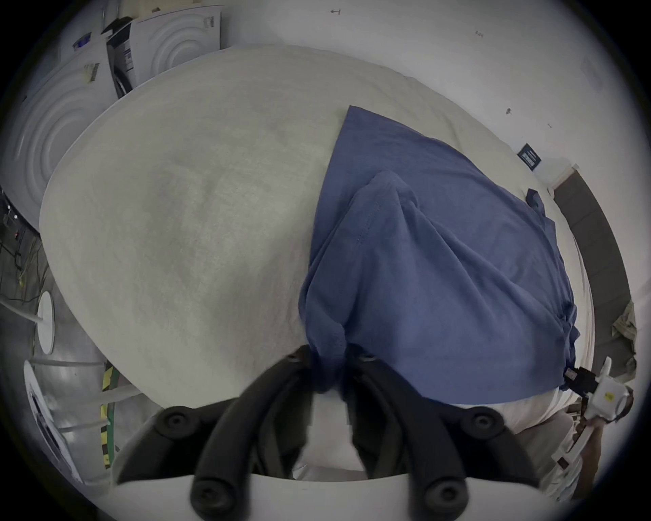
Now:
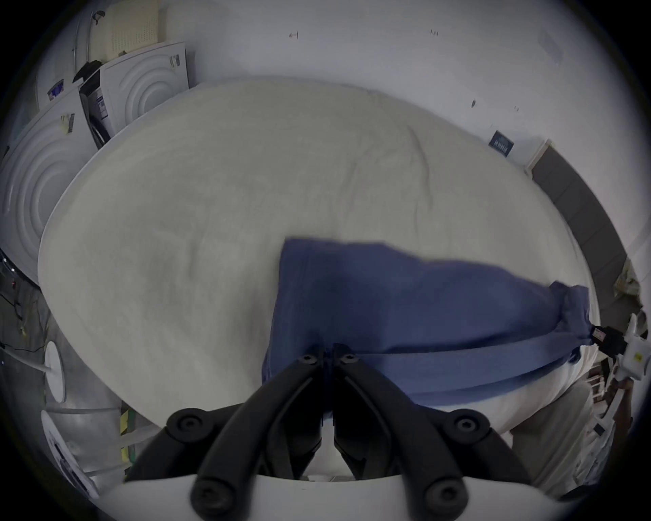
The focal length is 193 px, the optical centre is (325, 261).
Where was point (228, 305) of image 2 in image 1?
[239, 252]
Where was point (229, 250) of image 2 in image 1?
[250, 192]
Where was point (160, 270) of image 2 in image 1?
[166, 207]
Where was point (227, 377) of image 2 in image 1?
[225, 339]
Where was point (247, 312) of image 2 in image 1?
[262, 263]
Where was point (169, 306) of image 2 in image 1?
[168, 247]
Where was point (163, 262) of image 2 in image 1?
[171, 198]
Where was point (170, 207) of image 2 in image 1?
[188, 145]
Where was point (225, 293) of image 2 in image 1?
[238, 238]
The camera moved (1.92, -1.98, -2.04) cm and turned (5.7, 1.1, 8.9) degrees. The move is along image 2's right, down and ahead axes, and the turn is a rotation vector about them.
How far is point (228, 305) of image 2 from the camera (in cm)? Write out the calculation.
In image 1: (239, 252)
Lens distortion: too large to triangulate
Depth by eye: about 13.7 cm
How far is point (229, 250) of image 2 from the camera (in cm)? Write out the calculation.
In image 1: (250, 192)
Lens distortion: too large to triangulate
Depth by eye: about 15.9 cm
